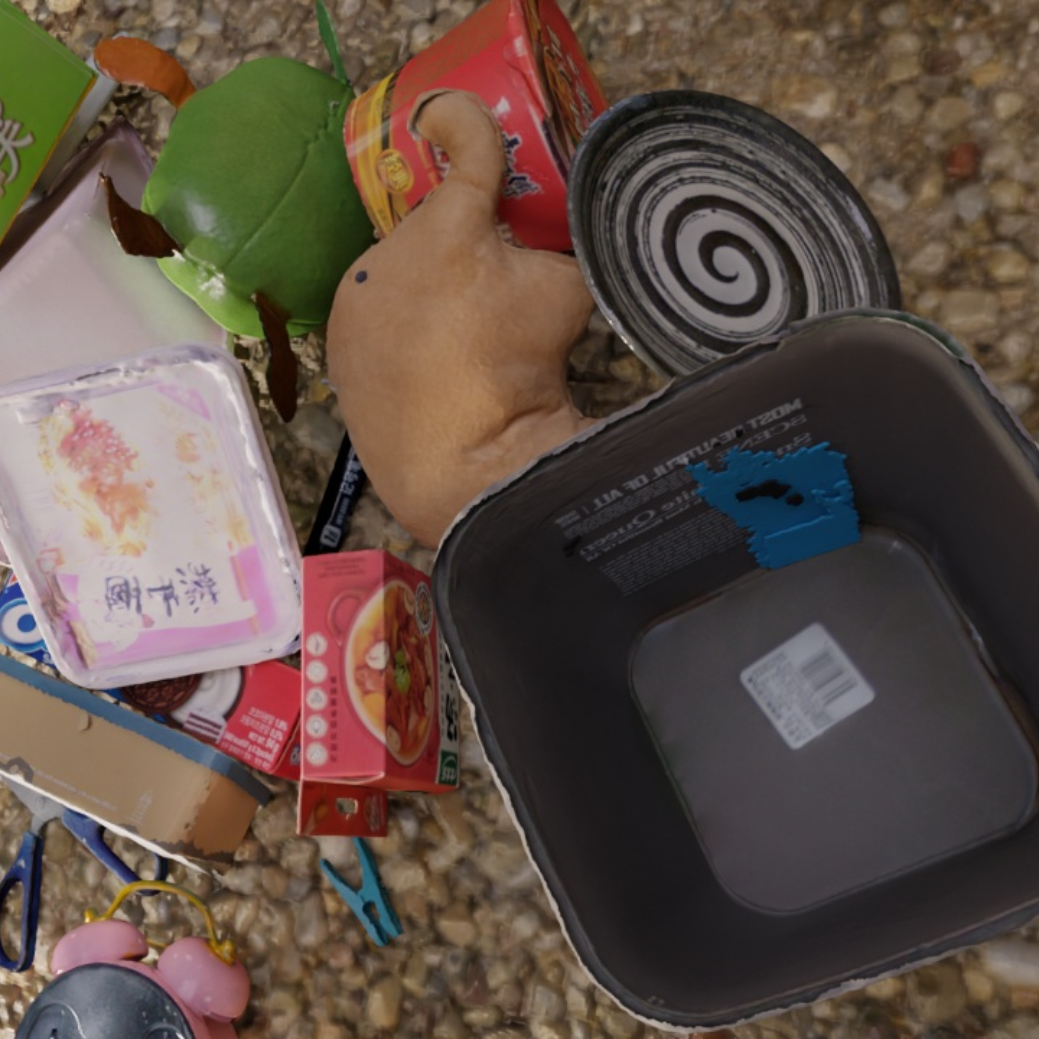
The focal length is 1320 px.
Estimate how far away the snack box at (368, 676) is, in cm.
63.6
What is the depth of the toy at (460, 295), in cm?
62.6
